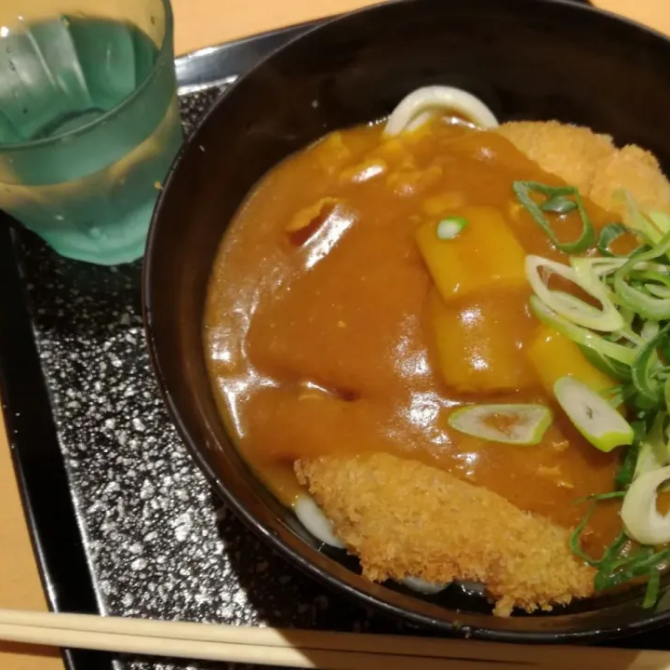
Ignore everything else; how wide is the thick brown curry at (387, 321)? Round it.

The span of the thick brown curry at (387, 321) from edge to edge is 6 in.

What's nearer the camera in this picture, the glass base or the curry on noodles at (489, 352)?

Of the glass base and the curry on noodles at (489, 352), the one in front from the camera's view is the curry on noodles.

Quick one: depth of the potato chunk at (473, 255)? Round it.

The potato chunk at (473, 255) is at a depth of 12 in.

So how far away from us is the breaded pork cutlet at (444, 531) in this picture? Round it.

Along the camera's viewing axis, the breaded pork cutlet at (444, 531) is 12 in out.

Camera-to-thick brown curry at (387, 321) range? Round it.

The depth of the thick brown curry at (387, 321) is 12 in.

